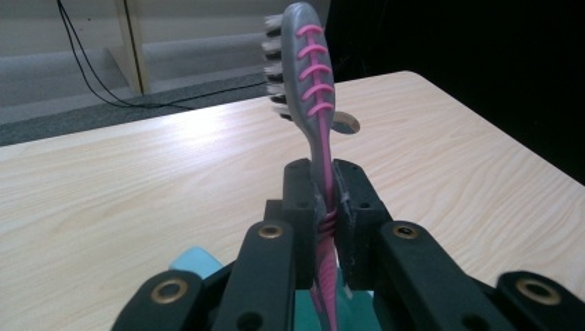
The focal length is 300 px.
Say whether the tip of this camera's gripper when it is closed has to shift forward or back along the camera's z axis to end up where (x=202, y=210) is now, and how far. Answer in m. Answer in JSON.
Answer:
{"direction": "forward", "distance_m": 0.155}

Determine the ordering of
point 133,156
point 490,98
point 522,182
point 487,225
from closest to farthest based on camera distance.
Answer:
point 133,156 < point 487,225 < point 522,182 < point 490,98

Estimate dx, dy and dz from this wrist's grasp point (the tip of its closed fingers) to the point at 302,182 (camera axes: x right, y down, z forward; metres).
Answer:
(-0.007, -0.002, -0.022)

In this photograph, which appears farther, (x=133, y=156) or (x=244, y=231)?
(x=133, y=156)

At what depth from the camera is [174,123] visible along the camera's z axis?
0.34 meters

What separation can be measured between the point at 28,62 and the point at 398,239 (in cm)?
187.3

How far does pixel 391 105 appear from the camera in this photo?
0.46m

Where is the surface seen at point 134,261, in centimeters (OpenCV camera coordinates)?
(-12.0, 7.3, 22.6)

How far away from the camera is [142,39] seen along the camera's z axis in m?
1.25

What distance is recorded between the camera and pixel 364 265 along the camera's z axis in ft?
0.27

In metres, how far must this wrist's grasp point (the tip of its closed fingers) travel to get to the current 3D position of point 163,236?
0.18

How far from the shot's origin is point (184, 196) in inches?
10.82

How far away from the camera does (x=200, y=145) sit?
324mm

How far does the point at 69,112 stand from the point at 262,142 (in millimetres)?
1285

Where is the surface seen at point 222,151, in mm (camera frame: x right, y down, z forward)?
(-76, -16, 325)

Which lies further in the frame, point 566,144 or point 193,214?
point 566,144

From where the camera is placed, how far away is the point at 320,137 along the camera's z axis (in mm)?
93

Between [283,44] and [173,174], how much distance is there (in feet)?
0.77

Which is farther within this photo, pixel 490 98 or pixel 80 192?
pixel 490 98

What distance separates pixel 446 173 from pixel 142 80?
4.582 feet

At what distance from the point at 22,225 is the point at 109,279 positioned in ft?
0.28

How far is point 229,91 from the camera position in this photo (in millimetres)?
1568

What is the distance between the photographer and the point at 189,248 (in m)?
0.24

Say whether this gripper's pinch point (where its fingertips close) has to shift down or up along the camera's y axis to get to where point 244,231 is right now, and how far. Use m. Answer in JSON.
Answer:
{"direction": "down", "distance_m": 0.050}

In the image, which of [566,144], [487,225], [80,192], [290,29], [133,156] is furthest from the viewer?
[566,144]

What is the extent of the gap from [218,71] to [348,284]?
175.5 cm

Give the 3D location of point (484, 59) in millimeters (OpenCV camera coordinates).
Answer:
(630, -347, 975)
